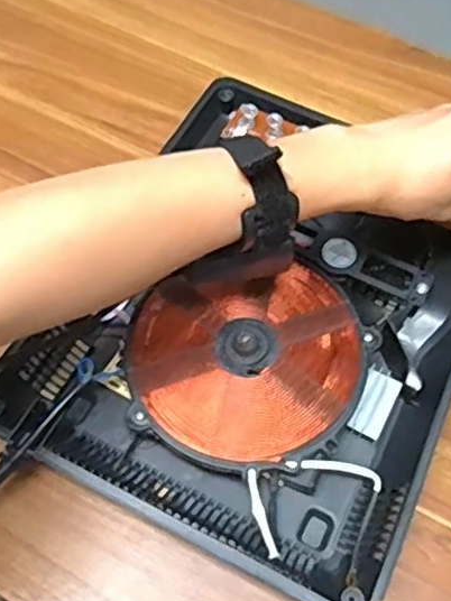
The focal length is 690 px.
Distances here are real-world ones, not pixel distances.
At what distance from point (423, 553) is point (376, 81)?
432mm

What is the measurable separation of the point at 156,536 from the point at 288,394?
0.127 metres

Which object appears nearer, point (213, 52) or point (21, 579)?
point (21, 579)

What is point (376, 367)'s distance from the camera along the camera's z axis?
18.68 inches

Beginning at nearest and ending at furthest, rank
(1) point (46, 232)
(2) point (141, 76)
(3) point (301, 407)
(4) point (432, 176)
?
(1) point (46, 232) < (4) point (432, 176) < (3) point (301, 407) < (2) point (141, 76)

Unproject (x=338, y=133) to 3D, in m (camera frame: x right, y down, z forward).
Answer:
(0.065, -0.097, 0.394)

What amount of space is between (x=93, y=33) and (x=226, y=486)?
465 mm

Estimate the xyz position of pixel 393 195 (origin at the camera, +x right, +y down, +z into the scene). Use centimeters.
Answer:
(9.9, -6.2, 40.0)

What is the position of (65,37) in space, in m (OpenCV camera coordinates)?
(-0.157, -0.258, 0.675)

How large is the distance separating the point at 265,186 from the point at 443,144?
123 millimetres

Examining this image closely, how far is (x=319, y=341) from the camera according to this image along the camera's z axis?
46.3 cm

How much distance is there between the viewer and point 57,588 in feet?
1.454

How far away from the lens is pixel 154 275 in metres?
0.361

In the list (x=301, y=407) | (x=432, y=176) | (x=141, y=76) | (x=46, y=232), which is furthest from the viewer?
(x=141, y=76)

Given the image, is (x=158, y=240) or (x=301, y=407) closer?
(x=158, y=240)

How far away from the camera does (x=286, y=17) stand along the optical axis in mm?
687

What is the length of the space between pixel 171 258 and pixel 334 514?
20.8cm

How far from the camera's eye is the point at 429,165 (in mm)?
400

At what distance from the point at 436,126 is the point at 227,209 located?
0.495 feet

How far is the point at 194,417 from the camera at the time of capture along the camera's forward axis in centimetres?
44.3

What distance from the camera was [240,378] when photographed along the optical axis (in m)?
0.454

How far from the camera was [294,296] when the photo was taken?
1.560ft

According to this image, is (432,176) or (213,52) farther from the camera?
(213,52)
